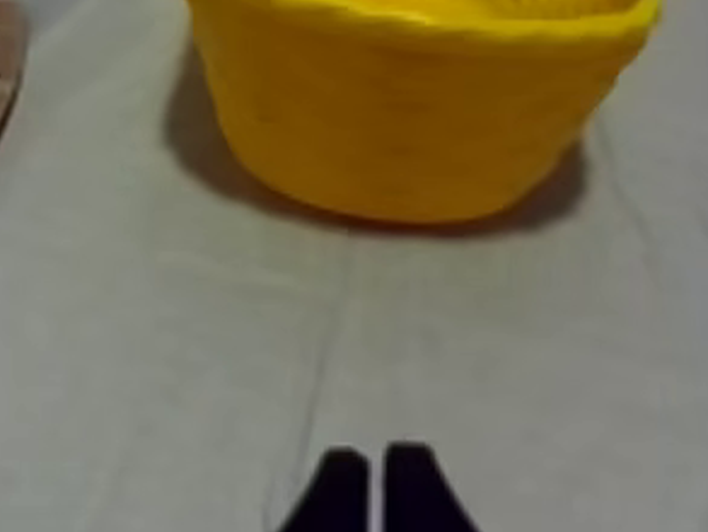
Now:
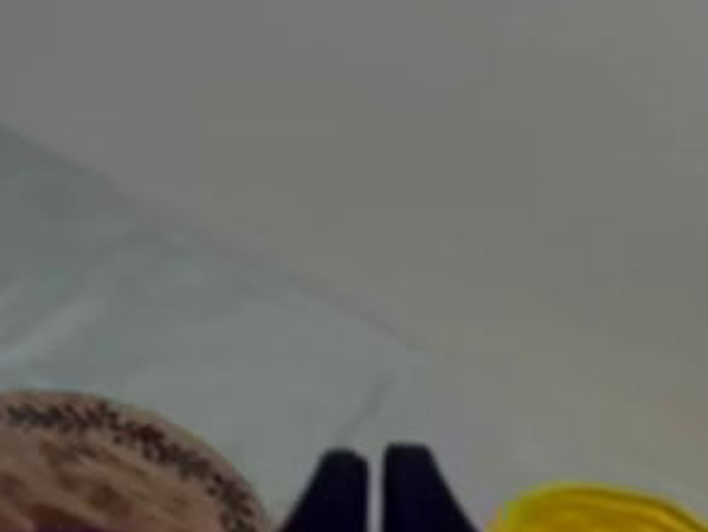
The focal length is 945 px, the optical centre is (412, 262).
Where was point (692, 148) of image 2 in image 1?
out of view
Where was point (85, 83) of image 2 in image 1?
out of view
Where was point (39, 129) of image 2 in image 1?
out of view
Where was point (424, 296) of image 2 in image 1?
out of view
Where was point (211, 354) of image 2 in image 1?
out of view
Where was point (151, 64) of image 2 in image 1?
out of view
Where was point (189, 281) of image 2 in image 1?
out of view
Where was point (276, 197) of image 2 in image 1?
out of view
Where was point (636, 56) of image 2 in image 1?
out of view
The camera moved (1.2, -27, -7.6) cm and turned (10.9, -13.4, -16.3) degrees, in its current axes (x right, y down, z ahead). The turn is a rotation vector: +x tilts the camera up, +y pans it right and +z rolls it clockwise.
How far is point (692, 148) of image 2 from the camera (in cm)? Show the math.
In image 1: out of view, so can't triangulate
Depth by eye ≈ 54.2 cm
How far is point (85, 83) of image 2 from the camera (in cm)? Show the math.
In image 1: out of view, so can't triangulate
Depth by eye ≈ 72.2 cm
